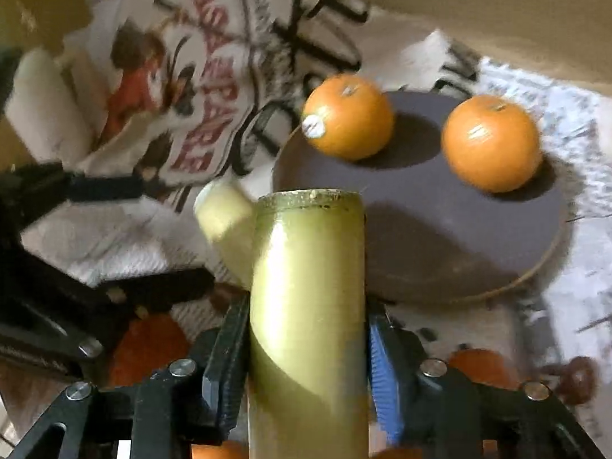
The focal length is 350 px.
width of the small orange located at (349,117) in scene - 62 millimetres
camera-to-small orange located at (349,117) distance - 216 millimetres
